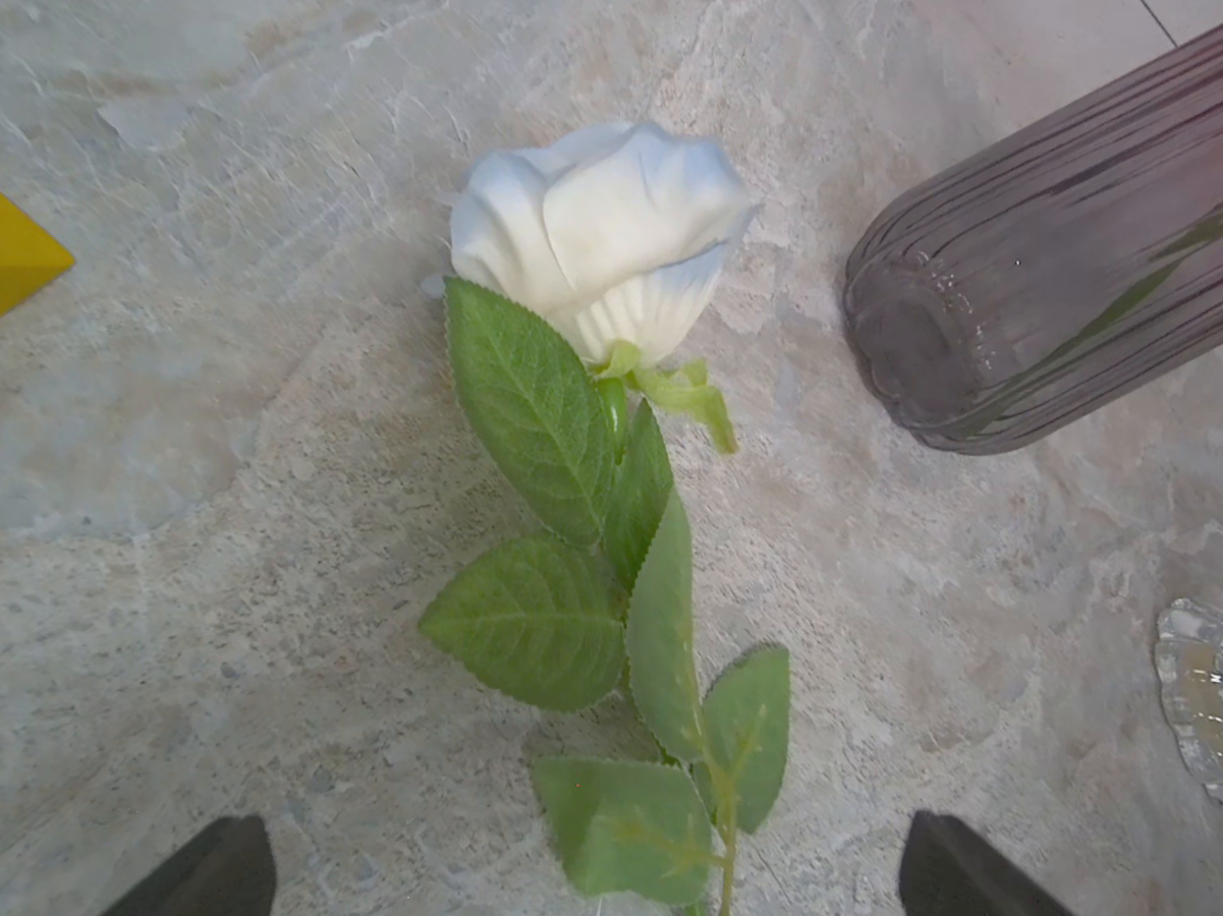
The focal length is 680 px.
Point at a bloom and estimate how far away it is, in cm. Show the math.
Location: (600, 227)
Edges: (538, 313), (662, 129)
Size in pixels = √((662 − 538)² + (313 − 129)²) = 222 px
Physical size ≈ 4.7 cm
Distance = focal length × physical size ÷ size in pixels = 680 × 4.7 ÷ 222 = 14.4 cm
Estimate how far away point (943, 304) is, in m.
0.24
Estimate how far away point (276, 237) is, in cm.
16.5
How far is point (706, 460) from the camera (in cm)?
21.1
